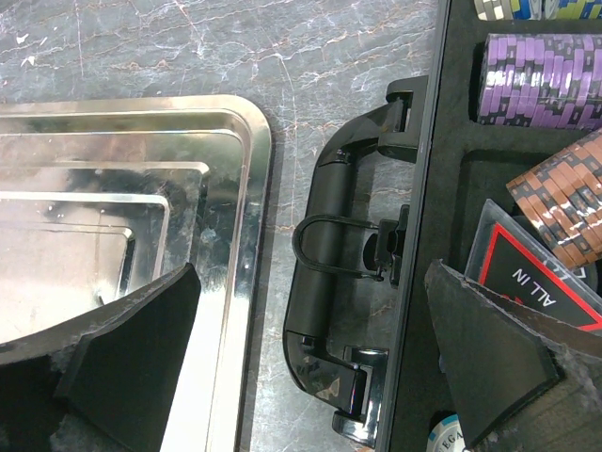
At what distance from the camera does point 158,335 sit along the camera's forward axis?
11.1 centimetres

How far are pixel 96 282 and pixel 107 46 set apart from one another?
17.3 centimetres

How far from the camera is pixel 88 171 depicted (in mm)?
278

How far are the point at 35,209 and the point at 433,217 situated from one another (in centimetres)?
26.3

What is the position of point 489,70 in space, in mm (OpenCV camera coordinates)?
(74, -61, 156)

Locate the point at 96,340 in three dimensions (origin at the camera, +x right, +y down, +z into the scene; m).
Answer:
(-0.040, 0.023, 0.081)

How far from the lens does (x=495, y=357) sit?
0.09 metres

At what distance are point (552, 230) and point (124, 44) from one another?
0.30 meters

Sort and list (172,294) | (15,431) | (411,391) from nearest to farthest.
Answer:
(15,431) → (172,294) → (411,391)

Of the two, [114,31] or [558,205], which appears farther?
[114,31]

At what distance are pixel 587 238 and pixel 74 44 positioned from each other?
0.35m

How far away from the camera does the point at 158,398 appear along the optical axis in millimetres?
112

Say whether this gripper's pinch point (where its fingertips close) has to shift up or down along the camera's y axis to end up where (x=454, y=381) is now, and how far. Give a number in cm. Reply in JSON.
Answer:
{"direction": "down", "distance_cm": 2.9}

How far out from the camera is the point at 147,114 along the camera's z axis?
26.5cm

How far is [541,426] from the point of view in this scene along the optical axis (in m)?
0.07

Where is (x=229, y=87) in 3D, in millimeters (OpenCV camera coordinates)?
(-47, -90, 267)

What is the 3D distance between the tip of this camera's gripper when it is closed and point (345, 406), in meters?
0.06

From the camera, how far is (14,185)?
0.29m

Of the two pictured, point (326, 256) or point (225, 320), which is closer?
point (326, 256)

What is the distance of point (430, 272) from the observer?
146 mm

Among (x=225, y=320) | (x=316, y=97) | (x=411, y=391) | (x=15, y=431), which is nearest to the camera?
(x=15, y=431)

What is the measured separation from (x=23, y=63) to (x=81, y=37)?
0.05m

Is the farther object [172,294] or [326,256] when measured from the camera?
[326,256]

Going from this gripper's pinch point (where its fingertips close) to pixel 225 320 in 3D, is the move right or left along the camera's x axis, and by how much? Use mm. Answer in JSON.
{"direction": "left", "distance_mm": 46}

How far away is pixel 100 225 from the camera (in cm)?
26.5

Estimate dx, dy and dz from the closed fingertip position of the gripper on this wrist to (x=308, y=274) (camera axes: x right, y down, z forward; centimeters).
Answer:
(0.0, 0.7, 5.2)

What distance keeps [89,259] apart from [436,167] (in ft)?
0.71
